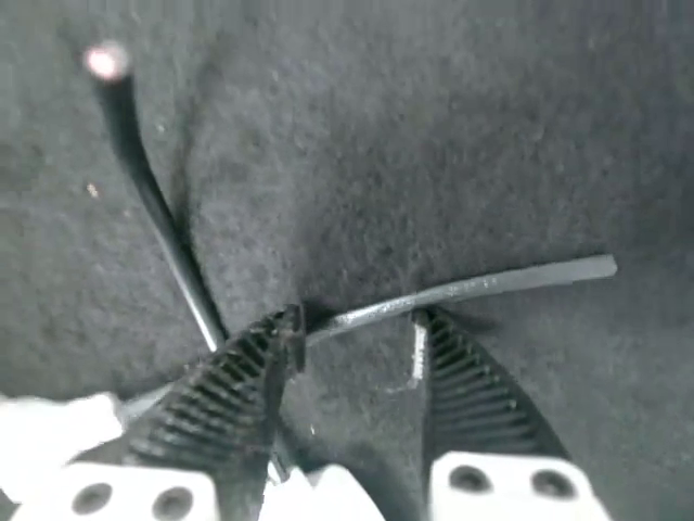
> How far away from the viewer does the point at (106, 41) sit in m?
0.100
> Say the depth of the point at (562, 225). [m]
0.106
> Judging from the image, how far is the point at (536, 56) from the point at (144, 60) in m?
0.077
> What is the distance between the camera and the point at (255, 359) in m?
0.105
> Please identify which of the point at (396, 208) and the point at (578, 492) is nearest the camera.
point at (578, 492)
